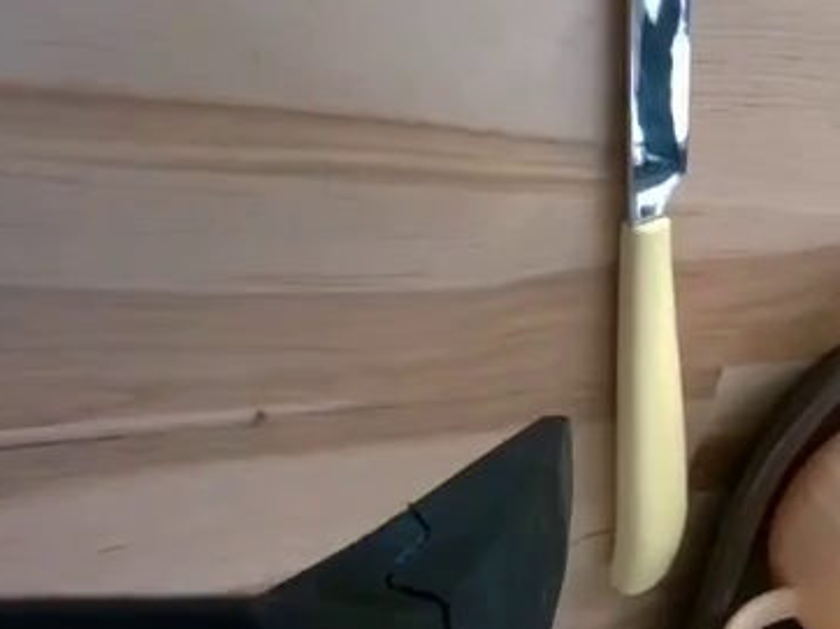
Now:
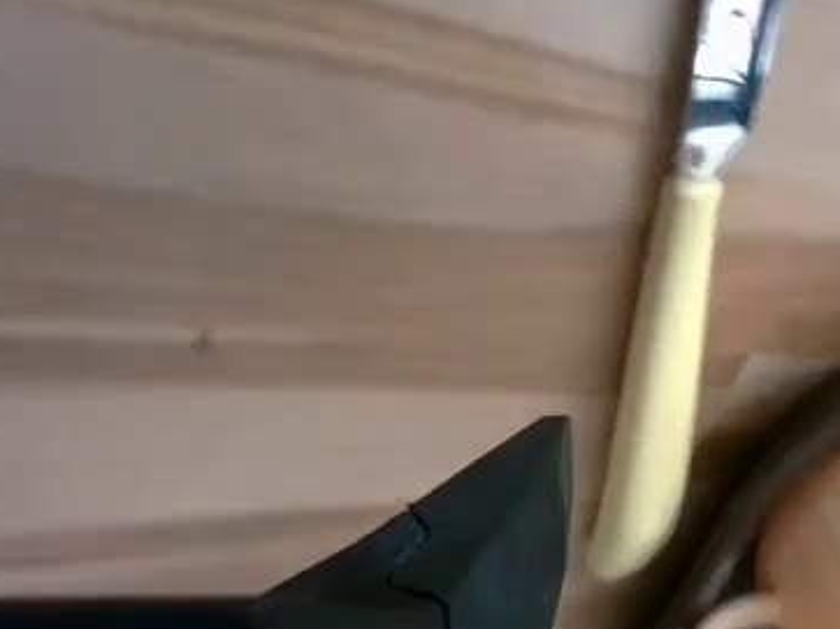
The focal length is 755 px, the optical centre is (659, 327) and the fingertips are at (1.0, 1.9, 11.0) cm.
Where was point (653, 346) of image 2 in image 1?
[636, 371]
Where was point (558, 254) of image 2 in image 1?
[544, 299]
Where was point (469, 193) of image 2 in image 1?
[463, 259]
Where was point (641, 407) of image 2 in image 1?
[636, 427]
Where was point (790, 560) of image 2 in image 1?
[794, 549]
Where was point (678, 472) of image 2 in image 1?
[679, 484]
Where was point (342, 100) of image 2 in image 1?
[342, 198]
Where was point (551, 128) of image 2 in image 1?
[523, 196]
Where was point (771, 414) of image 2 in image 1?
[754, 419]
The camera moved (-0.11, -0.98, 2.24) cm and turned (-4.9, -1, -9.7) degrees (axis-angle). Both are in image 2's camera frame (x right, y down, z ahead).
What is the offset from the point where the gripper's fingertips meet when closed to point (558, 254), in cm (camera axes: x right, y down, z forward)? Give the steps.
In image 1: (544, 299)
Lens distortion: small
With the camera's turn undone = (544, 299) rotated by (4.9, 1, 9.7) degrees = (568, 216)
Disparity in y = 216 − 254 = -38 px
Pixels from centre = 216 − 327 = -111 px
Depth = (focal length × move down − pixels from centre × move ahead) / disparity = (755 × (-0.98) − (-111) × 2.24) / (-38) = (-739.9 − (-248.64)) / (-38) = -491.26 / (-38) = 12.9 cm
Right of the camera = (x − centre x) × depth / focal length = (558 − 659) × 12.9 / 755 = -1.7 cm
Down from the camera = (y − centre y) × depth / focal length = (254 − 327) × 12.9 / 755 = -1.2 cm
From the fingertips = (right, down, depth) − fingertips = (-1.7, -1.2, 12.9) − (1.0, 1.9, 11.0) = (-2.7, -3.1, 1.9) cm
Would the fingertips close on that exact spot? no
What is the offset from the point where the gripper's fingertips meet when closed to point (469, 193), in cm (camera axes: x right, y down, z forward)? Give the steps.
In image 1: (463, 259)
Lens distortion: small
With the camera's turn undone = (463, 259) rotated by (4.9, 1, 9.7) degrees = (494, 163)
Disparity in y = 163 − 193 = -30 px
Pixels from centre = 163 − 327 = -164 px
Depth = (focal length × move down − pixels from centre × move ahead) / disparity = (755 × (-0.98) − (-164) × 2.24) / (-30) = (-739.9 − (-367.36)) / (-30) = -372.54 / (-30) = 12.4 cm
Right of the camera = (x − centre x) × depth / focal length = (469 − 659) × 12.4 / 755 = -3.1 cm
Down from the camera = (y − centre y) × depth / focal length = (193 − 327) × 12.4 / 755 = -2.2 cm
From the fingertips = (right, down, depth) − fingertips = (-3.1, -2.2, 12.4) − (1.0, 1.9, 11.0) = (-4.1, -4.1, 1.4) cm
Would the fingertips close on that exact spot? no
